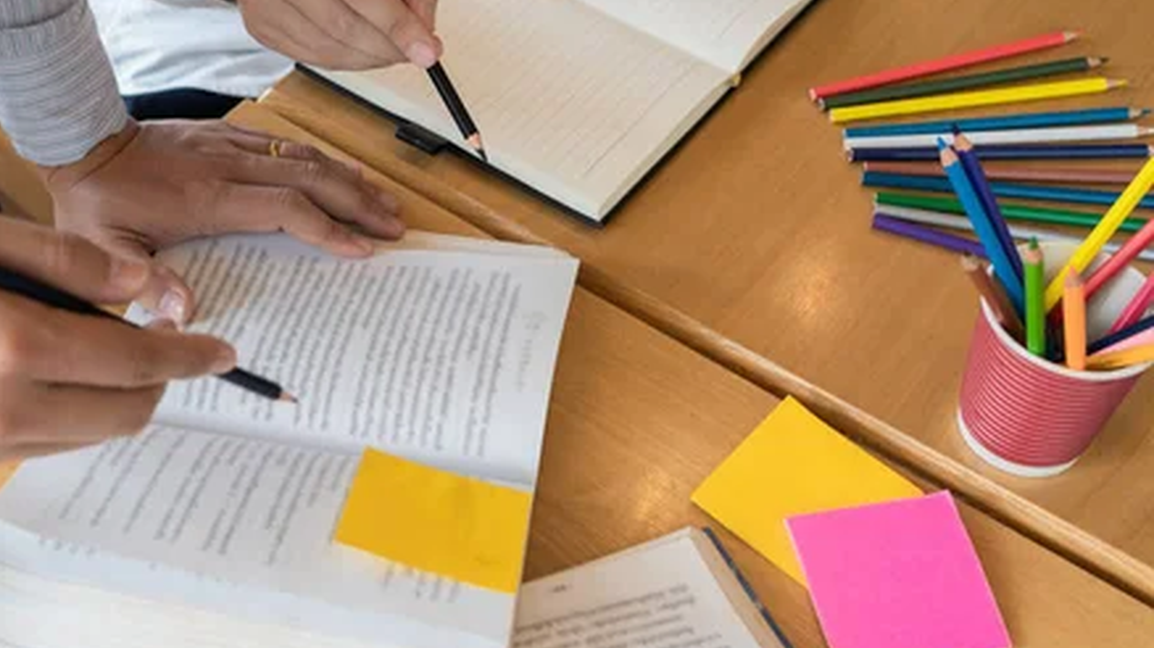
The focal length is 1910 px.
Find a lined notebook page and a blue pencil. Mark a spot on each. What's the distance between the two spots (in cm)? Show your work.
Lined notebook page: at (554, 93), depth ≈ 104.2 cm
Blue pencil: at (1002, 122), depth ≈ 99.8 cm
Gap across the image ≈ 23.0 cm
Depth gap = 104.2 - 99.8 = 4.4 cm
Distance = √(gap across the image² + depth gap²) = √(23.0² + 4.4²) = 23.4 cm
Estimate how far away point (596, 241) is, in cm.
98.8
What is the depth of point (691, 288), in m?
0.964
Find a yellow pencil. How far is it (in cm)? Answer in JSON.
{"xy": [976, 98], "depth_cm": 101.7}
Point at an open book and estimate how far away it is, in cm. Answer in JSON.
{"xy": [270, 499], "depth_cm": 84.8}
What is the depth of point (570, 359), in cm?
93.8
